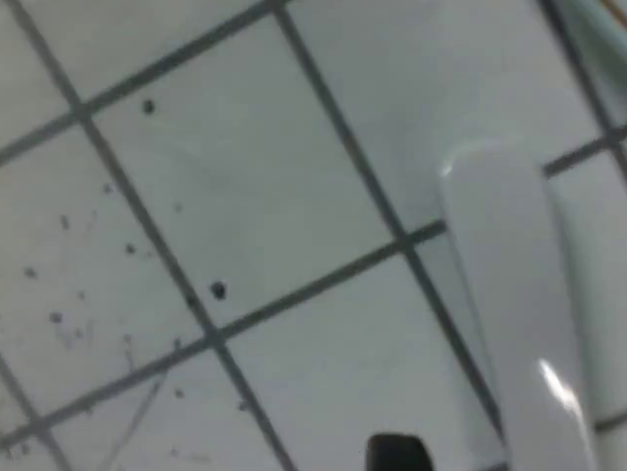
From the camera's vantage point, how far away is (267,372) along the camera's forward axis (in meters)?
0.167

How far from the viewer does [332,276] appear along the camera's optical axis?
0.162 m

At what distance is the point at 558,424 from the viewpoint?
165mm

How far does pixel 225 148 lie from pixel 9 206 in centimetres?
4.1

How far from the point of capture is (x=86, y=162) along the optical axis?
0.160 meters

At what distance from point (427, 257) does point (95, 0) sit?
0.073m

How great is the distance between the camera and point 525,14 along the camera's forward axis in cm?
15.2

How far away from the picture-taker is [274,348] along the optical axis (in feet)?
0.544

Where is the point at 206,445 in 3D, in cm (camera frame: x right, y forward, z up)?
(-2.1, 17.0, -4.0)

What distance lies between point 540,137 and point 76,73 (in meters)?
0.081

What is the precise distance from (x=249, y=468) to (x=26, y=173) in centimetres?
6.9

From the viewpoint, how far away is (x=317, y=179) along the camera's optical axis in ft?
0.521

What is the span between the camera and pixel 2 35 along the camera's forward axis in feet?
0.515

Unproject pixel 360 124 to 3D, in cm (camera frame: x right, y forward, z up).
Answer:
(0.8, 15.7, 1.9)

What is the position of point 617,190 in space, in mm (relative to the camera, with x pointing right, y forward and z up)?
(53, 157, 8)

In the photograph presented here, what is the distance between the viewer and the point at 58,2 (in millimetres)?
155

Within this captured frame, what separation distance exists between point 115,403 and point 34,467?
0.022 metres

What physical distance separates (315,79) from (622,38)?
0.050m
